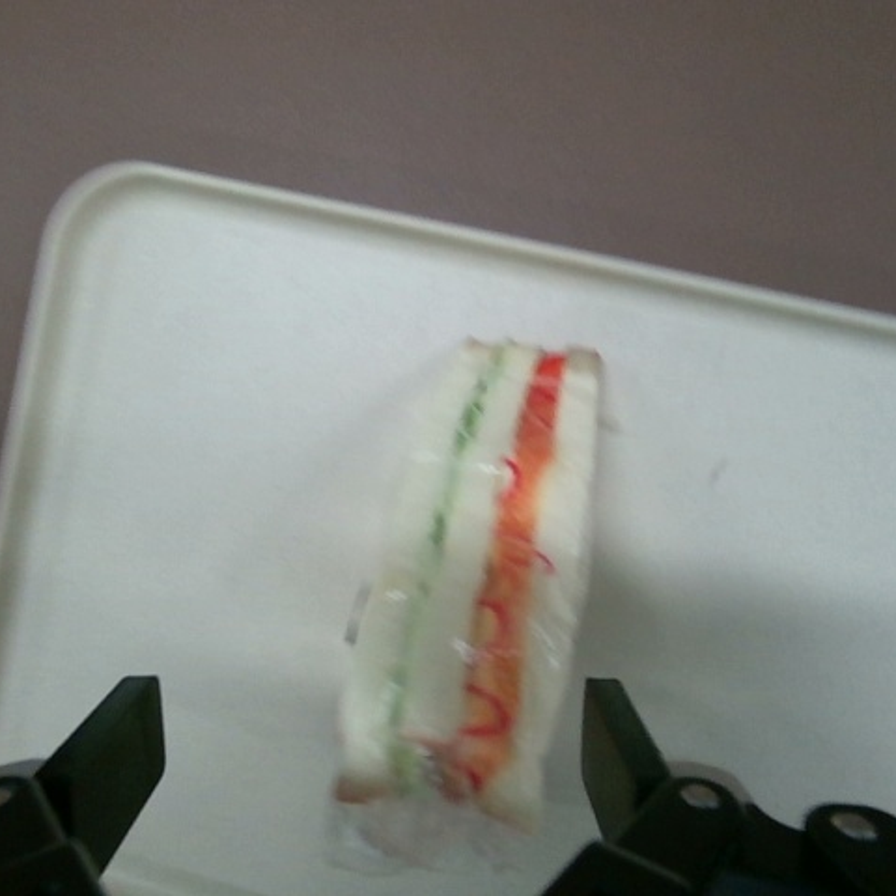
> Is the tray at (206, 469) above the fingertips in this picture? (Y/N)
Y.
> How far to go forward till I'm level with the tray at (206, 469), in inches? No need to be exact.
Around 4 inches.
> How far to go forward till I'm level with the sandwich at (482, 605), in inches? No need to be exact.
Around 1 inch.
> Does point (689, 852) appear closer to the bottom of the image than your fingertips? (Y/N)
Y.
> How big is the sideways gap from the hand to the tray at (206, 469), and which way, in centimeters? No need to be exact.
Left by 7 centimeters.
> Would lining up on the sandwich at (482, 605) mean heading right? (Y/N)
Y.
